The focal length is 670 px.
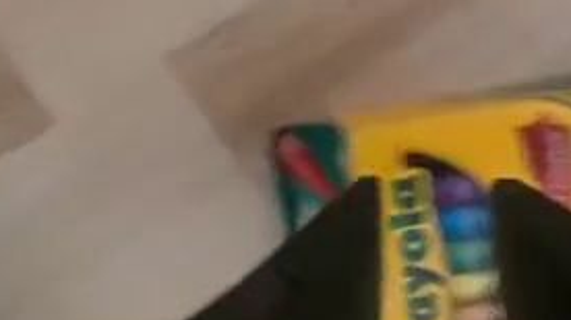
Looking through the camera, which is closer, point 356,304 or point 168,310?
point 356,304

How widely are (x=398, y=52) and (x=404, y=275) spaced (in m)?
0.056

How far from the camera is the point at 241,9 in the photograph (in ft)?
0.533

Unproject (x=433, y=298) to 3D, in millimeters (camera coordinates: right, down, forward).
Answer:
(33, 31, 150)

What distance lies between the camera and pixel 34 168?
167mm

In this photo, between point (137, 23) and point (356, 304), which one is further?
point (137, 23)

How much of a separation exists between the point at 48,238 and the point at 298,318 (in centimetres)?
12.0

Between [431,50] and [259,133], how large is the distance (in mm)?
48

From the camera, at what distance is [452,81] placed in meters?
0.169

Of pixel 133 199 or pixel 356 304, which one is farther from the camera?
pixel 133 199

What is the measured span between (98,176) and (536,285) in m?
0.116

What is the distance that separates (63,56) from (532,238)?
12.0cm

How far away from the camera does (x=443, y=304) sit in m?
0.150

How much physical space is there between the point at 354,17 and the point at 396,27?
1.1 centimetres

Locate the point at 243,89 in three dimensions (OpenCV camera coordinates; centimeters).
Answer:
(-1.0, -1.7, 16.6)

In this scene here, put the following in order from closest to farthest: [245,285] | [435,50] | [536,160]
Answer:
[245,285], [536,160], [435,50]

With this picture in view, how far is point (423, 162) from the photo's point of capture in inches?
5.66

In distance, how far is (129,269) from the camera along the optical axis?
0.568 ft

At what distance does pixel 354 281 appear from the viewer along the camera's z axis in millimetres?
76

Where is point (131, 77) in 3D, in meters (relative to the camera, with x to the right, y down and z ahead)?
(-0.036, -0.020, 0.164)

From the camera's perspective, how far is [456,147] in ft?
0.471

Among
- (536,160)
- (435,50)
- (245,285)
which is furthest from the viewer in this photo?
(435,50)

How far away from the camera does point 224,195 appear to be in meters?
0.171
